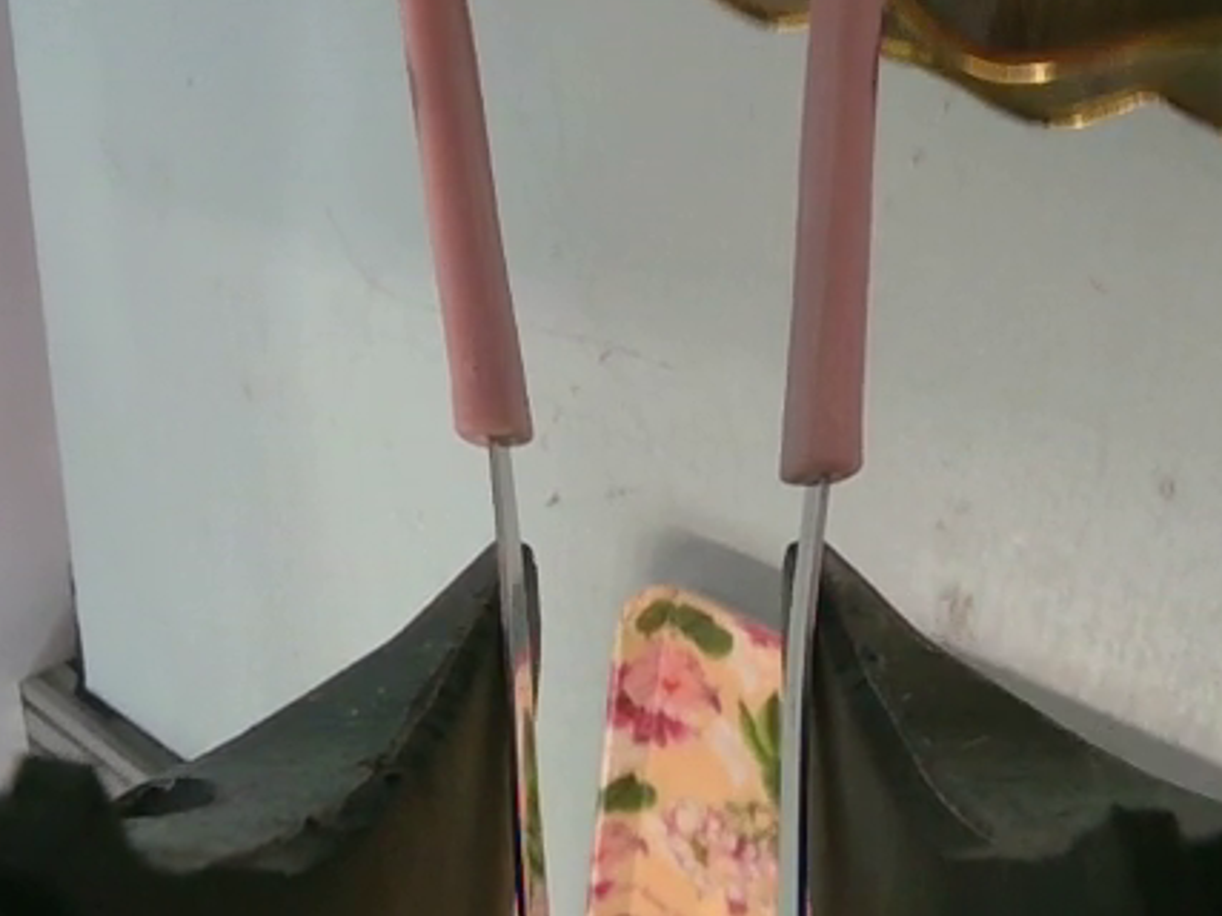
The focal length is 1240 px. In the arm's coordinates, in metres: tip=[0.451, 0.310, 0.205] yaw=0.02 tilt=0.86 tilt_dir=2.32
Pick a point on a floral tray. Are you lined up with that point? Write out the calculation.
Floral tray: at (682, 911)
Spot straight below the gripper: (1157, 305)
Offset right in the image ≈ -0.145 m
Offset up in the image ≈ -0.240 m
Image right, in the arm's axes = (cos(yaw), sin(yaw)) = (cos(0.02), sin(0.02)) = (1.000, 0.020)
Image up, in the arm's axes = (-sin(yaw), cos(yaw)) = (-0.020, 1.000)
Move = offset right * image right + offset up * image up = -0.145 * (1.000, 0.020) + (-0.240) * (-0.020, 1.000) = (-0.140, -0.243) m
New position = tip + move = (0.451, 0.310) + (-0.140, -0.243) = (0.311, 0.067) m
Length of the move = sqrt((-0.140)^2 + (-0.243)^2) = 0.280 m
Lined up (within 0.02 m)? 0.280 >= 0.02, so no
